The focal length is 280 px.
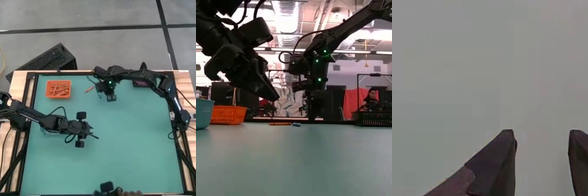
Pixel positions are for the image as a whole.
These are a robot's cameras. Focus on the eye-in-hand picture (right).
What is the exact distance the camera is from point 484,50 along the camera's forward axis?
22.0cm

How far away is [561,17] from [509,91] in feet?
0.23

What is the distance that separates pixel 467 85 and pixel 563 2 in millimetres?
100

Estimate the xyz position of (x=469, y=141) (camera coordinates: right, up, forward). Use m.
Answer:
(-0.013, -0.029, 0.192)

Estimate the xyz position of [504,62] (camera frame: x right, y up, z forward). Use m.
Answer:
(0.011, 0.026, 0.210)

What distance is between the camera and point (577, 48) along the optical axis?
0.645ft

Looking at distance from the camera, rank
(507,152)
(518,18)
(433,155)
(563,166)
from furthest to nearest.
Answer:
(518,18) > (433,155) > (563,166) > (507,152)

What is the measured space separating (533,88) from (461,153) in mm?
65

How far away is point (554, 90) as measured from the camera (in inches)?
7.42

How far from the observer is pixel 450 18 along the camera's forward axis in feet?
0.81

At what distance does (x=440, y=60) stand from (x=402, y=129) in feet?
0.20

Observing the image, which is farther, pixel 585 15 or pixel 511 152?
pixel 585 15

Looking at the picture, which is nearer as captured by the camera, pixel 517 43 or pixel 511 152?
pixel 511 152

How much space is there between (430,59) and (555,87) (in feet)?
0.34

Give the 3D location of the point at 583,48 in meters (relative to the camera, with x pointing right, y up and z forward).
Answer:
(0.067, 0.035, 0.195)

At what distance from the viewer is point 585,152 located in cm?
8.3

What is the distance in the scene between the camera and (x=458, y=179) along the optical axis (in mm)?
69

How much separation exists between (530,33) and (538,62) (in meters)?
0.03

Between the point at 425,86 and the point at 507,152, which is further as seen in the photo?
the point at 425,86

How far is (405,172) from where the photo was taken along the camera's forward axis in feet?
0.65

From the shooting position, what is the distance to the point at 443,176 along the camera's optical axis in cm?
18.7

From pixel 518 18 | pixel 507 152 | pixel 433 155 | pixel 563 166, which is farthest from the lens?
pixel 518 18

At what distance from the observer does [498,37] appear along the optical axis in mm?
222
